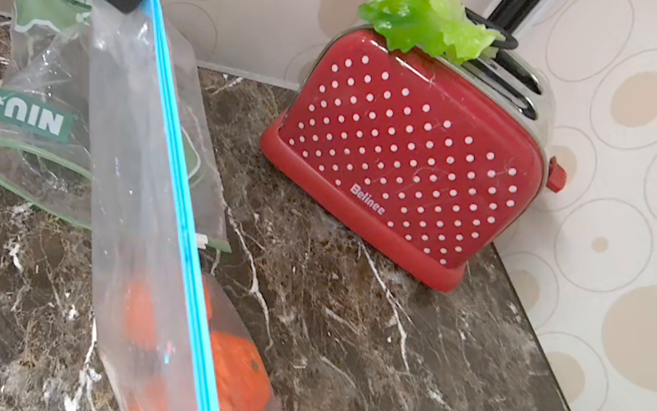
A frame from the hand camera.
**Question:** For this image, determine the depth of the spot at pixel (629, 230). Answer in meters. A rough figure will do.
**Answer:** 0.65m

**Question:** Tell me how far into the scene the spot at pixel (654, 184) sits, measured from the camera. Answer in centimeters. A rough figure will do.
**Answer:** 63cm

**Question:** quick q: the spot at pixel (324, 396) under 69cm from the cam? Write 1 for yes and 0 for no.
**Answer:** 1

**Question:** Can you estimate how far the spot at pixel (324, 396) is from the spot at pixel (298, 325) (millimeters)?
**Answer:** 68mm

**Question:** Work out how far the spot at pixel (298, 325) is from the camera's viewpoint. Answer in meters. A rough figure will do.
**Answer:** 0.48m

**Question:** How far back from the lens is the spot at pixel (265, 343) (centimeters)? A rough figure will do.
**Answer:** 45cm

